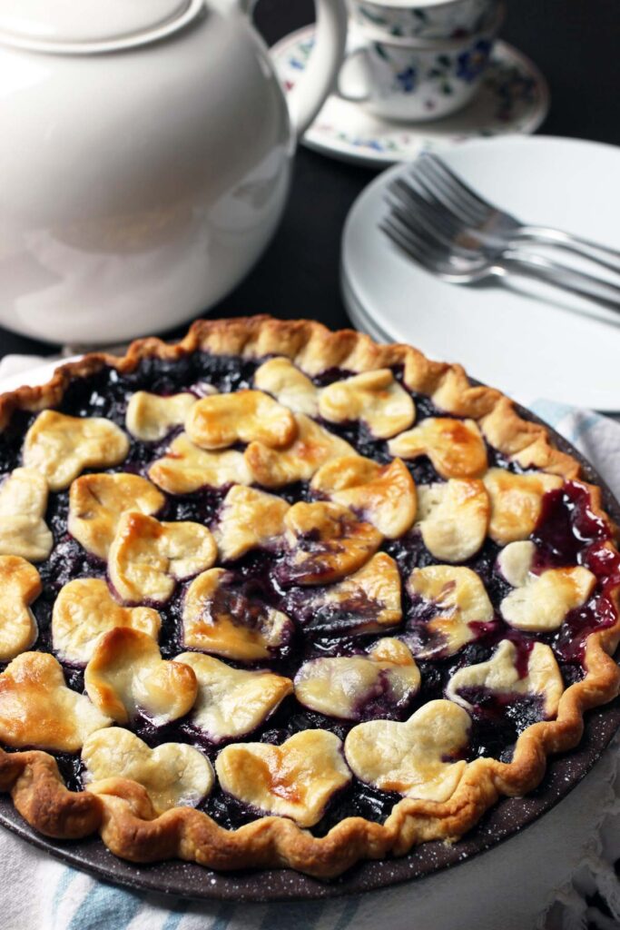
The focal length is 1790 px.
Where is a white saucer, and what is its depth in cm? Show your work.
Location: (404, 141)
Edges: (284, 87), (546, 107)
Apparent span = sqrt((546 - 284)^2 + (107 - 87)^2) = 263 px
Actual span: about 14.3 cm
Depth = focal length * actual span / apparent span = 1790 * 14.3 / 263 = 97.3 cm
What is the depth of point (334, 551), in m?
0.649
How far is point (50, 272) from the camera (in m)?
0.736
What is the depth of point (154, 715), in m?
0.604
